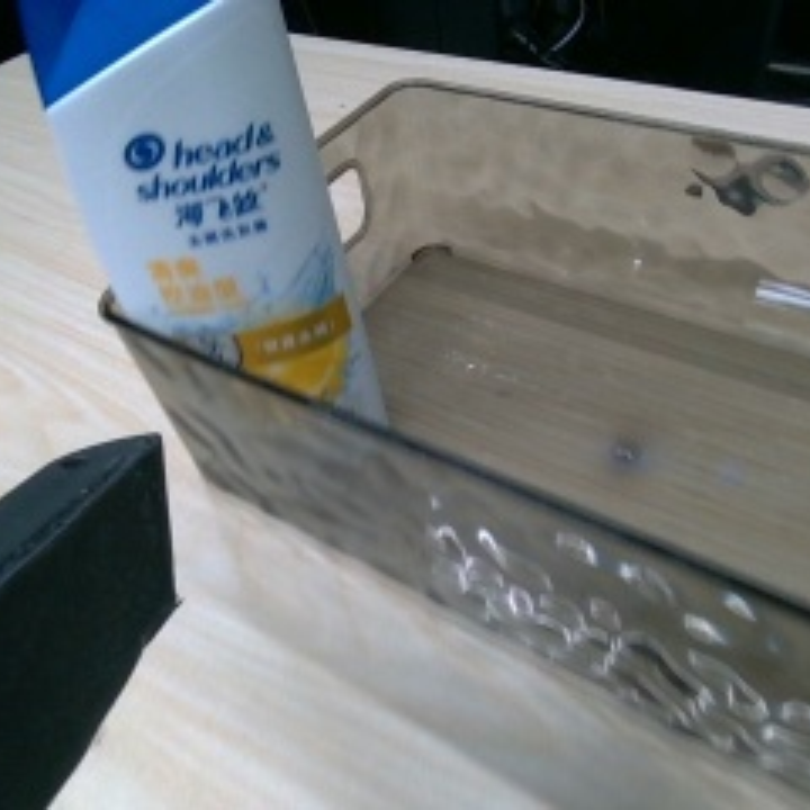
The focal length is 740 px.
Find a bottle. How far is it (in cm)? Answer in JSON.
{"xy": [170, 86], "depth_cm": 14.9}
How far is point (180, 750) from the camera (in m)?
0.194
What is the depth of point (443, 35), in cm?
135.9
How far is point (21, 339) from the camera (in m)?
0.319
